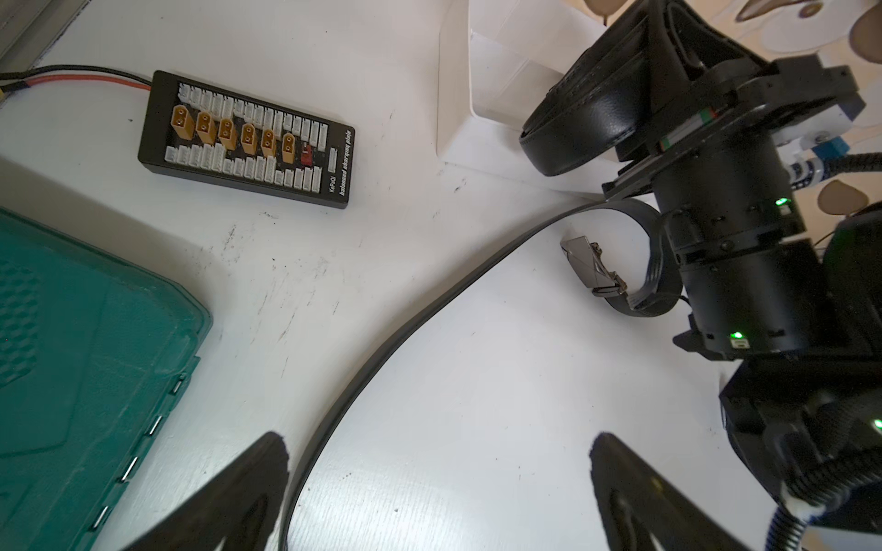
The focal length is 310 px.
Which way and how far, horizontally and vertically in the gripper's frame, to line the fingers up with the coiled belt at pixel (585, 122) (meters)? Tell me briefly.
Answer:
The gripper should go 0.098 meters right and 0.079 meters up.
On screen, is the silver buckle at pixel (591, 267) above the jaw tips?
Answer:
Yes.
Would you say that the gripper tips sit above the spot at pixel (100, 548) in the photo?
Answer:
Yes.
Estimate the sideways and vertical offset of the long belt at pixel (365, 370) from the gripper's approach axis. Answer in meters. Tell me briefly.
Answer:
Move the gripper 0.062 meters left and 0.098 meters down.
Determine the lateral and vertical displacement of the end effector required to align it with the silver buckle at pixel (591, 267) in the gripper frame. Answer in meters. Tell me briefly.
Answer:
You'd move 0.180 meters right and 0.070 meters down.
